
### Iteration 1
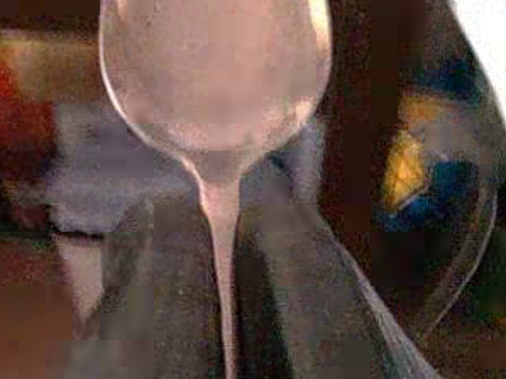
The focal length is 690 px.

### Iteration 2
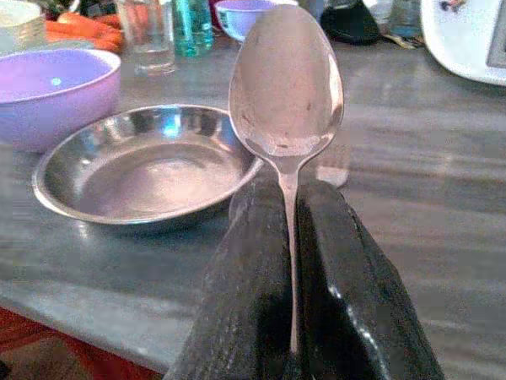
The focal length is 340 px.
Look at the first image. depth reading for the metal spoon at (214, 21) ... 4.6 inches
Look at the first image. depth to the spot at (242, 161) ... 4.6 inches
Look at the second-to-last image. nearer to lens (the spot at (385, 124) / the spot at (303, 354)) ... the spot at (303, 354)
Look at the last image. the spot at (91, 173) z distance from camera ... 10.1 inches
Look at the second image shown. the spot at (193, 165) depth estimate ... 10.6 inches
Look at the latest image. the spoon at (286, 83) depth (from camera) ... 4.7 inches
